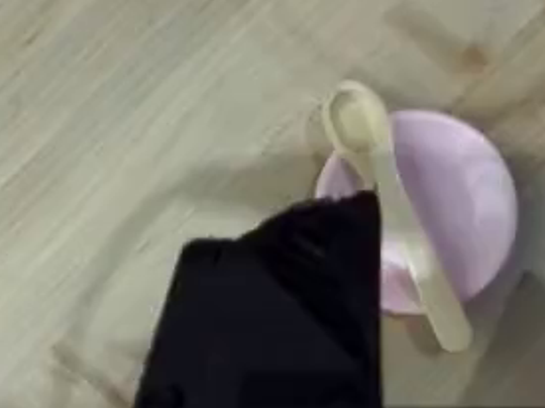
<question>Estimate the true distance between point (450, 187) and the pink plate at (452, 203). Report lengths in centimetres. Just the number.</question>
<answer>0.6</answer>
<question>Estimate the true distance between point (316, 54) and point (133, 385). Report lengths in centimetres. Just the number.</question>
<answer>14.9</answer>
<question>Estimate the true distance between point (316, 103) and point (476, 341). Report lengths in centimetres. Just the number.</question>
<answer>11.6</answer>
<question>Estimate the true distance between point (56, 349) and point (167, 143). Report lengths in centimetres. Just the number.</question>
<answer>9.0</answer>
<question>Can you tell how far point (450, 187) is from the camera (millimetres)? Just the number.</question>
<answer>283</answer>
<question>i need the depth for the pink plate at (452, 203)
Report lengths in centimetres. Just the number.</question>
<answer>28.2</answer>
